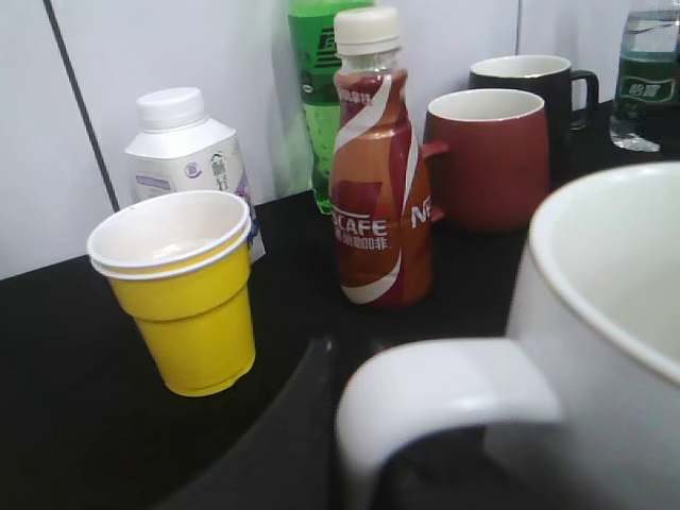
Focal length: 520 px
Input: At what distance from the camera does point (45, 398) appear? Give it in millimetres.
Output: Approx. 261mm
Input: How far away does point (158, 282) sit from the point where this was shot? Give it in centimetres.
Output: Approx. 21.4cm
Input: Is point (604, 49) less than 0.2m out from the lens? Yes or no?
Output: No
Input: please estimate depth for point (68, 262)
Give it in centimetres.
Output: Approx. 38.2cm
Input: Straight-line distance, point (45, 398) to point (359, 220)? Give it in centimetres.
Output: Approx. 18.0cm
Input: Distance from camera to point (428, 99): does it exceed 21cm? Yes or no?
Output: Yes
